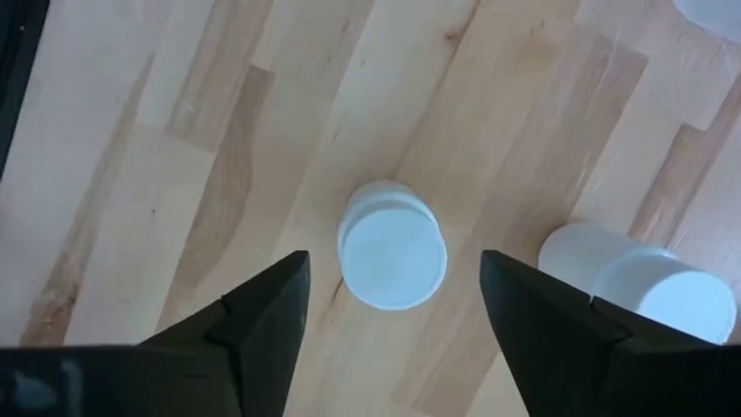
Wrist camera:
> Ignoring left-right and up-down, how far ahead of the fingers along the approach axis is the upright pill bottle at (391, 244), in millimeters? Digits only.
15
